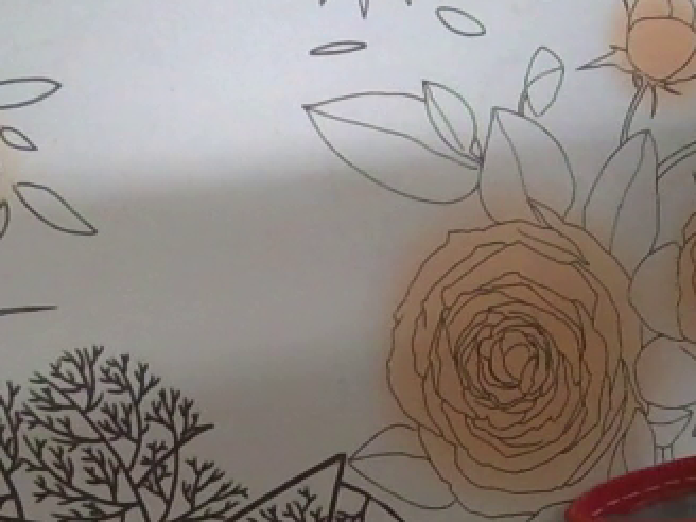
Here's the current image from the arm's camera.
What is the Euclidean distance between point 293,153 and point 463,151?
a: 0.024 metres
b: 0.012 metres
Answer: a
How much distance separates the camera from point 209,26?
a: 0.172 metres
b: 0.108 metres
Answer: b
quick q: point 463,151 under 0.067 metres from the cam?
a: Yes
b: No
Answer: b
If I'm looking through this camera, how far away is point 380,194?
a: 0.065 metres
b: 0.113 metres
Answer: b
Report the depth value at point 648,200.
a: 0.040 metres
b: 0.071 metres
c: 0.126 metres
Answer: c
